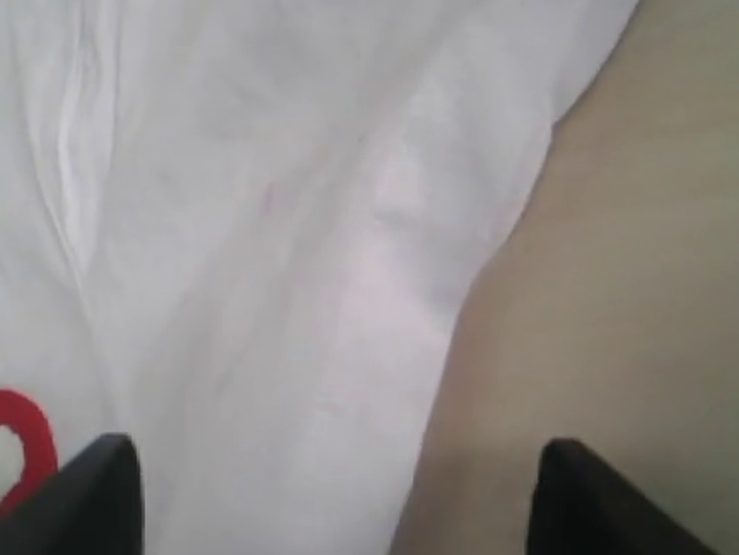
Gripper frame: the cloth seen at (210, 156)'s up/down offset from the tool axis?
1 inch up
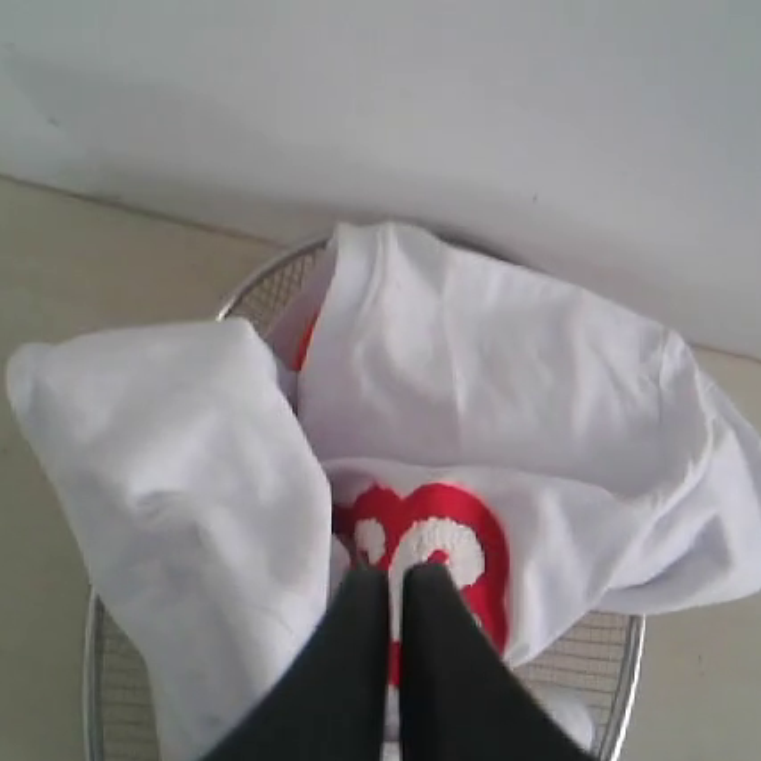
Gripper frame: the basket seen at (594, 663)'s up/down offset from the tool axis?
7 inches down
